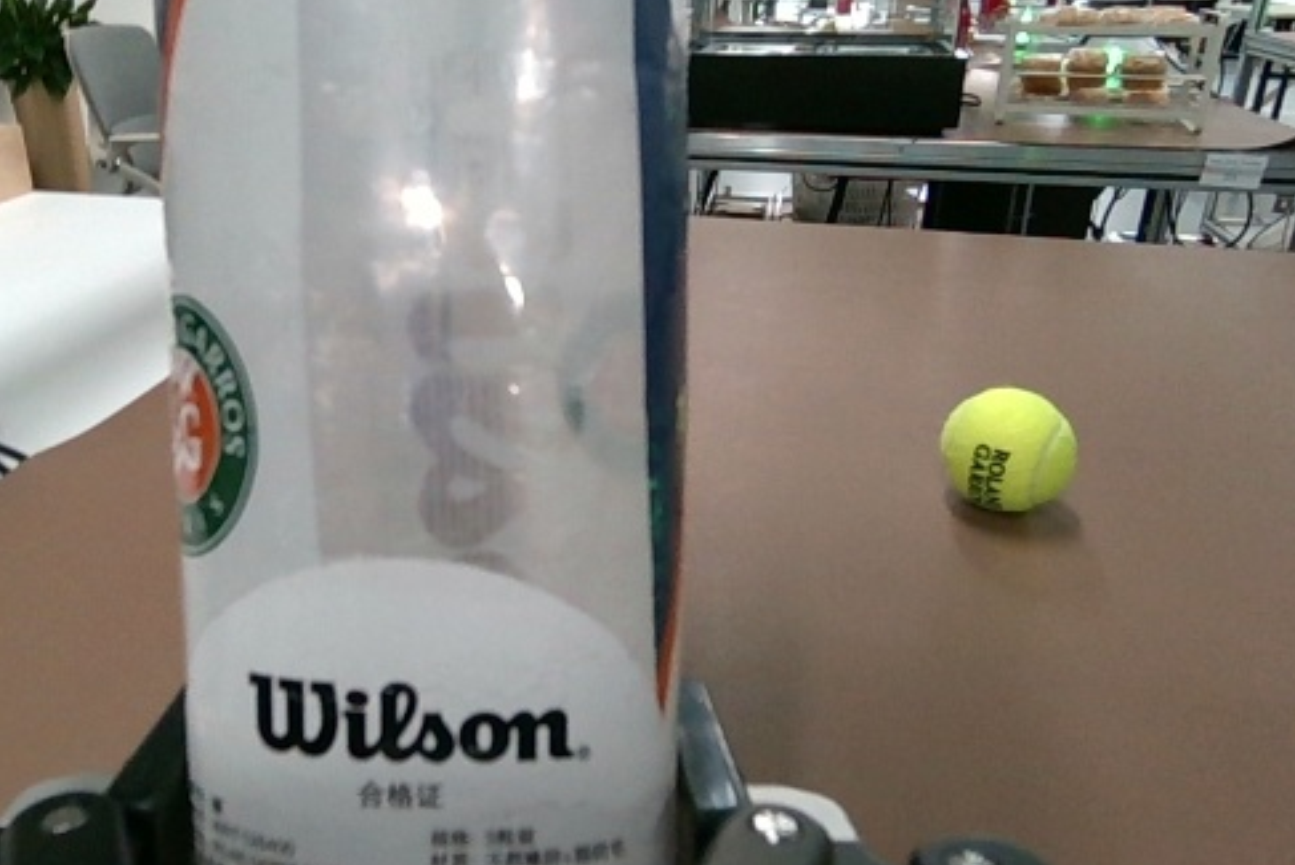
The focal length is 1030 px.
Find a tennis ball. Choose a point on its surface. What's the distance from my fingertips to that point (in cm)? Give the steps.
Where the fingertips would meet: pixel (448, 763), depth ≈ 16.4 cm
Tennis ball: pixel (1011, 448), depth ≈ 54.1 cm
Forward = object depth - fingertip depth = 54.1 - 16.4 = 37.7 cm
Right of the fingertips ≈ 27.3 cm
Down from the fingertips ≈ -2.3 cm
Straight-line distance = √(forward² + right² + down²) = √(37.7² + 27.3² + (-2.3)²) = 46.6 cm
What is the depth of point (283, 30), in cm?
10.2
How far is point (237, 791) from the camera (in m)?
0.111
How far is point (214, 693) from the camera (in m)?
0.113
